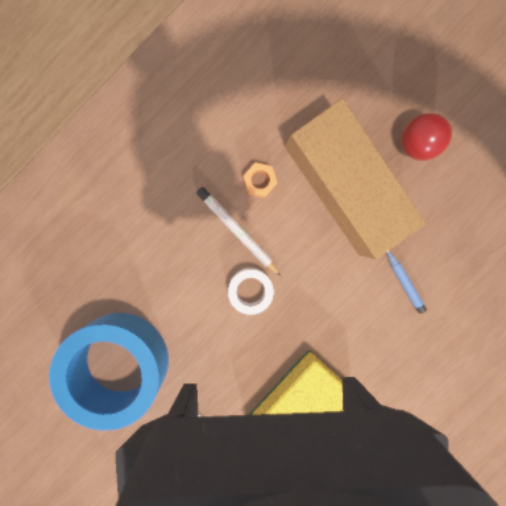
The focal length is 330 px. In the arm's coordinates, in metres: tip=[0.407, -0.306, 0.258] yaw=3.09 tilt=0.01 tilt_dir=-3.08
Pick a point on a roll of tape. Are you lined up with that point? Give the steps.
Roll of tape: pixel (257, 303)
Spot straight below the gripper: (251, 295)
Offset right in the image: about 0.006 m
Offset up in the image: about -0.007 m
Image right, in the arm's axes = (cos(yaw), sin(yaw)) = (cos(3.09), sin(3.09)) = (-0.999, 0.052)
Image up, in the arm's axes = (-sin(yaw), cos(yaw)) = (-0.052, -0.999)
Move = offset right * image right + offset up * image up = 0.006 * (-0.999, 0.052) + (-0.007) * (-0.052, -0.999) = (-0.006, 0.007) m
New position = tip + move = (0.407, -0.306) + (-0.006, 0.007) = (0.401, -0.299) m
Distance to move = sqrt((-0.006)^2 + 0.007^2) = 0.009 m
Lined up (within 0.02 m)? 0.009 < 0.02, so yes
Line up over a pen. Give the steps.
Pen: pixel (406, 283)
Spot straight below the gripper: (251, 295)
Offset right in the image: about 0.174 m
Offset up in the image: about 0.009 m
Image right, in the arm's axes = (cos(yaw), sin(yaw)) = (cos(3.09), sin(3.09)) = (-0.999, 0.052)
Image up, in the arm's axes = (-sin(yaw), cos(yaw)) = (-0.052, -0.999)
Move = offset right * image right + offset up * image up = 0.174 * (-0.999, 0.052) + 0.009 * (-0.052, -0.999) = (-0.174, 0.000) m
New position = tip + move = (0.407, -0.306) + (-0.174, 0.000) = (0.233, -0.306) m
Distance to move = sqrt((-0.174)^2 + 0.000^2) = 0.174 m
Already lined up (within 0.02 m)? 0.174 >= 0.02, so no
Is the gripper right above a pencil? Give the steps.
Pencil: pixel (236, 228)
Spot straight below the gripper: (251, 295)
Offset right in the image: about -0.014 m
Offset up in the image: about 0.076 m
Image right, in the arm's axes = (cos(yaw), sin(yaw)) = (cos(3.09), sin(3.09)) = (-0.999, 0.052)
Image up, in the arm's axes = (-sin(yaw), cos(yaw)) = (-0.052, -0.999)
Move = offset right * image right + offset up * image up = -0.014 * (-0.999, 0.052) + 0.076 * (-0.052, -0.999) = (0.010, -0.077) m
New position = tip + move = (0.407, -0.306) + (0.010, -0.077) = (0.417, -0.383) m
Distance to move = sqrt(0.010^2 + (-0.077)^2) = 0.078 m
Lined up (within 0.02 m)? 0.078 >= 0.02, so no
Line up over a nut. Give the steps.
Nut: pixel (266, 173)
Spot straight below the gripper: (251, 295)
Offset right in the image: about 0.021 m
Offset up in the image: about 0.134 m
Image right, in the arm's axes = (cos(yaw), sin(yaw)) = (cos(3.09), sin(3.09)) = (-0.999, 0.052)
Image up, in the arm's axes = (-sin(yaw), cos(yaw)) = (-0.052, -0.999)
Move = offset right * image right + offset up * image up = 0.021 * (-0.999, 0.052) + 0.134 * (-0.052, -0.999) = (-0.028, -0.133) m
New position = tip + move = (0.407, -0.306) + (-0.028, -0.133) = (0.379, -0.439) m
Distance to move = sqrt((-0.028)^2 + (-0.133)^2) = 0.136 m
Already lined up (within 0.02 m)? 0.136 >= 0.02, so no
